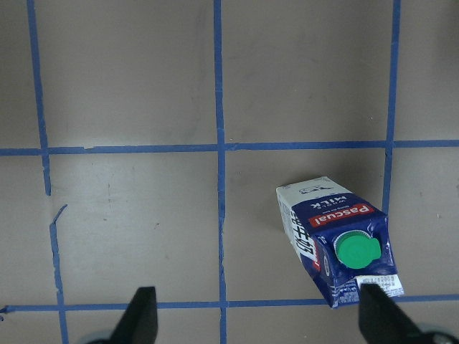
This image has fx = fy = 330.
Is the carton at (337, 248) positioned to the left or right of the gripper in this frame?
Easy: right.
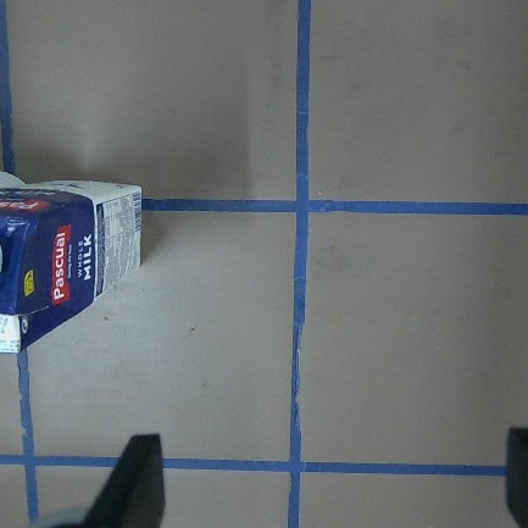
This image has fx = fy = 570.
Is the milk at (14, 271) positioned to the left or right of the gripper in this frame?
Easy: left.
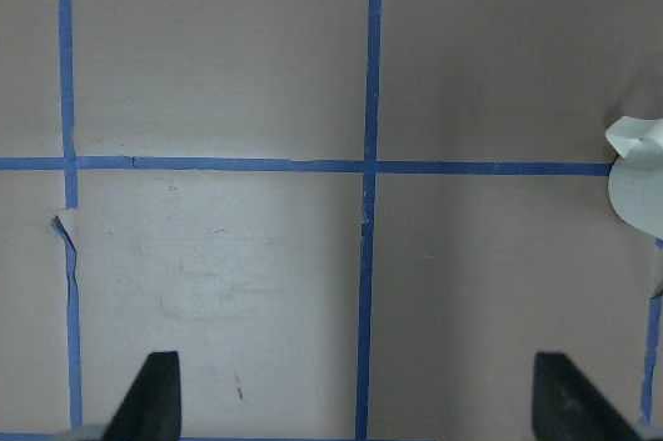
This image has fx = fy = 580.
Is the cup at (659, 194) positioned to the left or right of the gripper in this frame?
Easy: right.
